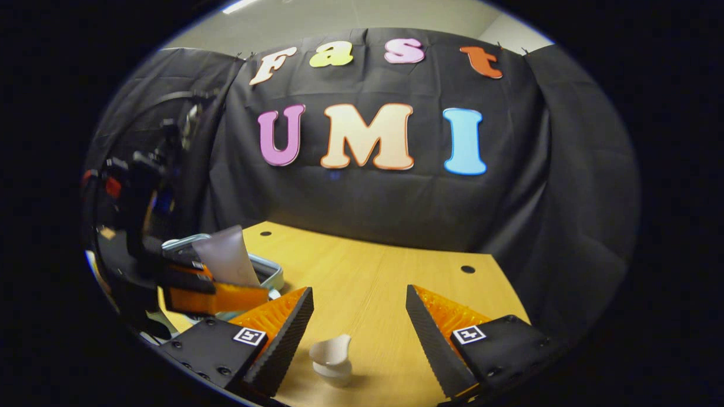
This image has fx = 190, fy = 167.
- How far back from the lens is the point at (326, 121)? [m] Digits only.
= 0.757
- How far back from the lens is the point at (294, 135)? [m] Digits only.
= 0.787
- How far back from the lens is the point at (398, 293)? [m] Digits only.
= 0.444
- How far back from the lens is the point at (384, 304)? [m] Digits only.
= 0.400
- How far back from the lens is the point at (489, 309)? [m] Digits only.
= 0.330
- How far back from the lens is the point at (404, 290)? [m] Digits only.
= 0.458
